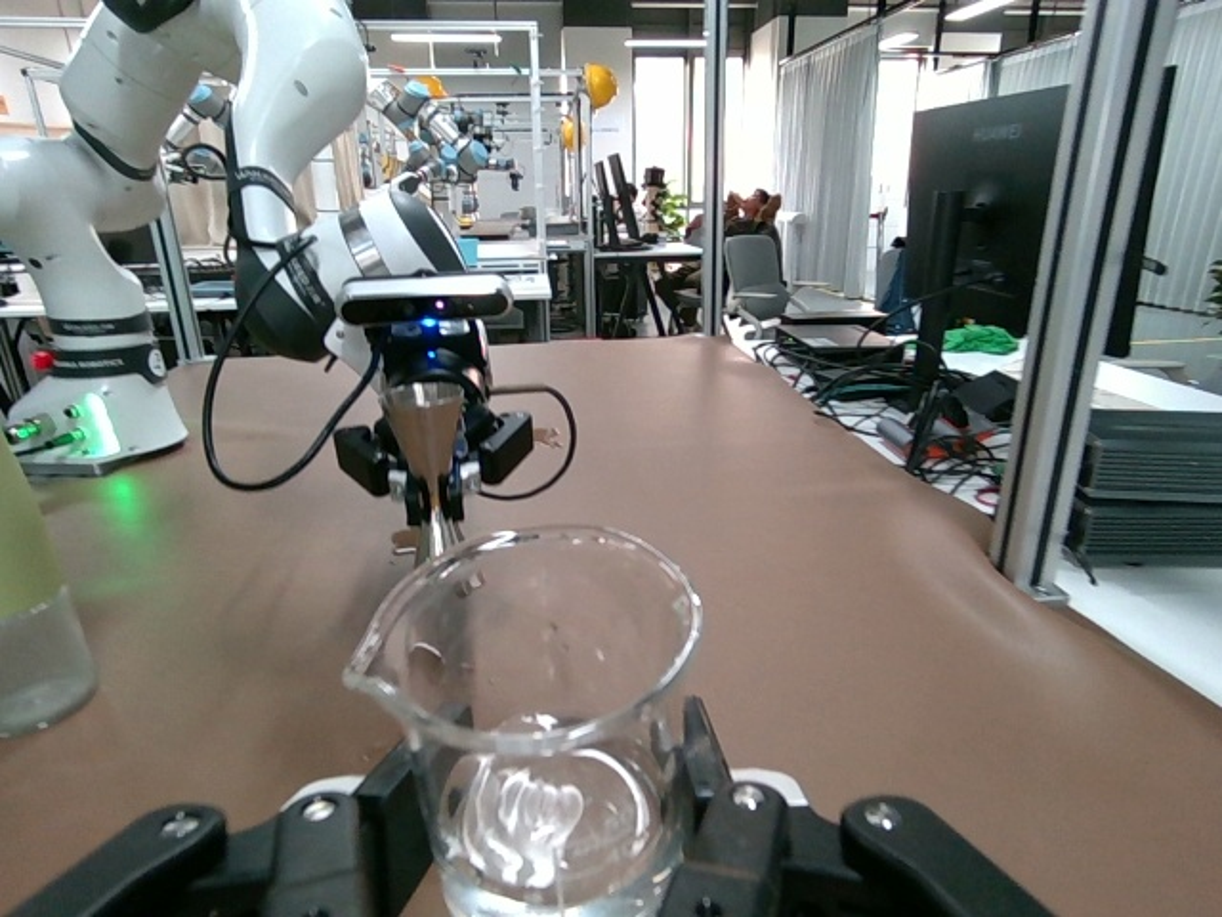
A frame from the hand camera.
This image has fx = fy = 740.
Prompt: Quick check: is the pouring lip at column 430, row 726 narrow enough for fingers that open to 2.2 cm?
(a) Yes (b) No
Response: b

Prompt: What is the camera-frame offset (left/right, up/down, forward/back) of the cup at column 527, row 658 relative to the pouring lip at column 430, row 726?
Response: right by 1.1 cm, up by 0.2 cm and forward by 3.4 cm

